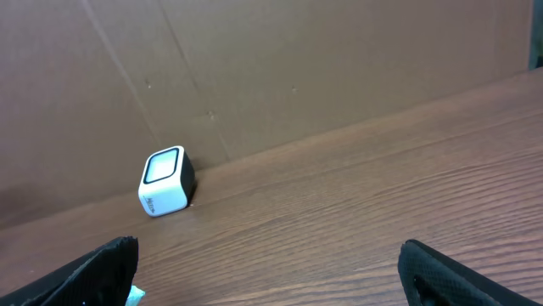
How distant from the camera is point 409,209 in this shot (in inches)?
13.31

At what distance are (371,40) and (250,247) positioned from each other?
44.8cm

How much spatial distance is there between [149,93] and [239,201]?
318mm

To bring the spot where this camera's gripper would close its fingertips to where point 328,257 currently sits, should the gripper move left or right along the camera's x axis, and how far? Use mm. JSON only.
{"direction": "right", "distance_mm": 69}

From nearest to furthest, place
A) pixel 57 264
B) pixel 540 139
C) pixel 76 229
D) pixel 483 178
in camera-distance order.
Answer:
pixel 483 178 < pixel 540 139 < pixel 57 264 < pixel 76 229

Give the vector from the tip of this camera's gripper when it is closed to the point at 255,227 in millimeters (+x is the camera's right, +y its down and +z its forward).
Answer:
(-19, 76, 311)

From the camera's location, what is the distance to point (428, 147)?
43.8 centimetres

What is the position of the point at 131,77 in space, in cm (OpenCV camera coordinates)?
(-29.3, -15.8, 58.2)

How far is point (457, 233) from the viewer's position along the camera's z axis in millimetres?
287

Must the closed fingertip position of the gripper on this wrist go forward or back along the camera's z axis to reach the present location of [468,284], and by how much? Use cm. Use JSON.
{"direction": "back", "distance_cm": 3.1}

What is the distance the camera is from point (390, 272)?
0.274 m

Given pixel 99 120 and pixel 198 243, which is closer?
pixel 198 243

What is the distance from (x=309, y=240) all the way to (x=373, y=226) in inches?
3.18

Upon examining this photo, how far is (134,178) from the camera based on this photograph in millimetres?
691

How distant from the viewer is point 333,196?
1.342ft

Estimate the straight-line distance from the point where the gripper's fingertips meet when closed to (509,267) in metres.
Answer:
0.268

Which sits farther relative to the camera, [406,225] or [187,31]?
[187,31]

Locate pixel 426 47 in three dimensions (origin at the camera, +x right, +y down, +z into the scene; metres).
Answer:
(0.312, -0.208, 0.542)

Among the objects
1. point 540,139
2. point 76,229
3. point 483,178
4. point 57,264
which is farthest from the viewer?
point 76,229

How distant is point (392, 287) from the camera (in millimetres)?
260

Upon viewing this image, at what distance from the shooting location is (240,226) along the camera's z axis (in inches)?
16.54

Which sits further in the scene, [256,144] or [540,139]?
[256,144]

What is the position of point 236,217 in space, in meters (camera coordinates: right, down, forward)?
(-0.053, 0.105, 0.445)

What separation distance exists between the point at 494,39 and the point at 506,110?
172mm

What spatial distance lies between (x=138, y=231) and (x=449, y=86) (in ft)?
2.247

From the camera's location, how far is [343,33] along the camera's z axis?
535 millimetres

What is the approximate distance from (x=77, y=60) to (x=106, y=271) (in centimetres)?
64.5
